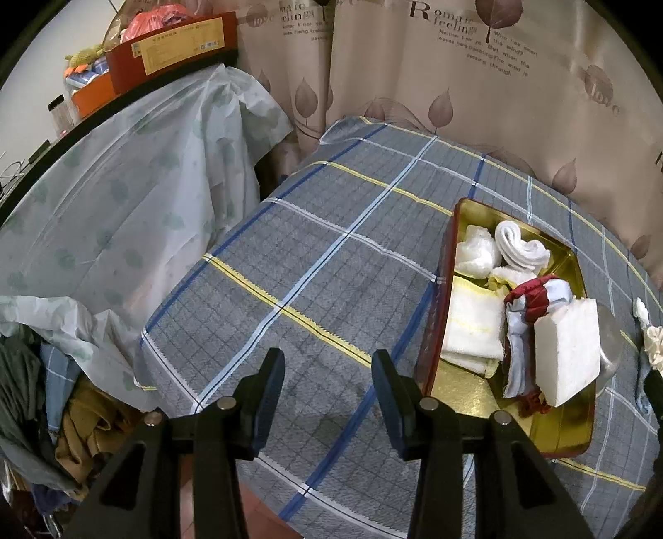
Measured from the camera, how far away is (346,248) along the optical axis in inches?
10.23

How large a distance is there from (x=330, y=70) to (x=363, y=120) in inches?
5.41

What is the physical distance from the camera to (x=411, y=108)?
1.370ft

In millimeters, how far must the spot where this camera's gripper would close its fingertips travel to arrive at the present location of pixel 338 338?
77

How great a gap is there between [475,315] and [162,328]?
290mm

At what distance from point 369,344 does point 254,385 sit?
13.1 cm

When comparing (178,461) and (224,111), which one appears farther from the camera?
(224,111)

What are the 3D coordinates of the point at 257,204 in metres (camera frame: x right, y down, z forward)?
(-0.230, -0.267, 0.784)

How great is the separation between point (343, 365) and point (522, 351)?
0.494ft

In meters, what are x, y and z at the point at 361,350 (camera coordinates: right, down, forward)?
(0.028, 0.052, 0.200)

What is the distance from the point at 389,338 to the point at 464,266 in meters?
0.101

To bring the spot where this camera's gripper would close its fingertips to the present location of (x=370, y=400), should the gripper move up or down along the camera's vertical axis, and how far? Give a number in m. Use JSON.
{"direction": "down", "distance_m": 0.052}

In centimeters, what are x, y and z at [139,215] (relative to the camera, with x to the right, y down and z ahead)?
(-46.2, -17.3, 48.5)

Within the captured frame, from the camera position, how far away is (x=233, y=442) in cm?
6.3

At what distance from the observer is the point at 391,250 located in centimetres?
25.8

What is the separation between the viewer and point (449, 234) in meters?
0.233

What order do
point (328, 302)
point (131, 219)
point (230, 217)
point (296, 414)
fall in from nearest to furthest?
point (296, 414) < point (328, 302) < point (131, 219) < point (230, 217)

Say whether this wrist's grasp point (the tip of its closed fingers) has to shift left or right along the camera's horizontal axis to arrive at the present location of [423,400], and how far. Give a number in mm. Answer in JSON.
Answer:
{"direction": "right", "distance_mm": 33}

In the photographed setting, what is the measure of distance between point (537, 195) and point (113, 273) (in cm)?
94.9

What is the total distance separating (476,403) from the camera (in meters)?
0.169

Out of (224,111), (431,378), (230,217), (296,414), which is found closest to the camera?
(431,378)

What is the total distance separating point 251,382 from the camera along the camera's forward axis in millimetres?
90

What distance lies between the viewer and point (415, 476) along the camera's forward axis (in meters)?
0.140

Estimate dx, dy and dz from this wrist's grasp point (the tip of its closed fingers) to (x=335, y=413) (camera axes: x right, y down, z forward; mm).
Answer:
(6, 59, 40)

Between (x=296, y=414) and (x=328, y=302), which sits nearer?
(x=296, y=414)

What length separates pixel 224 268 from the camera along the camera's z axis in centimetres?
24.7

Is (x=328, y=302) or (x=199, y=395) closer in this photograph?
(x=199, y=395)
